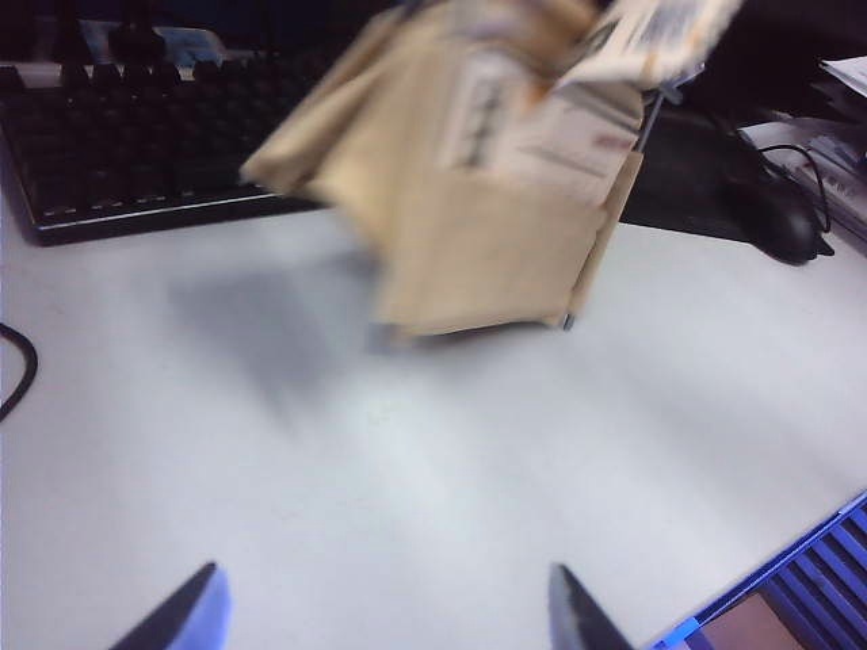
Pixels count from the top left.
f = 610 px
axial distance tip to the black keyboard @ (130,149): 30.8 cm
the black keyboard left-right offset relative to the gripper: left by 18.1 cm
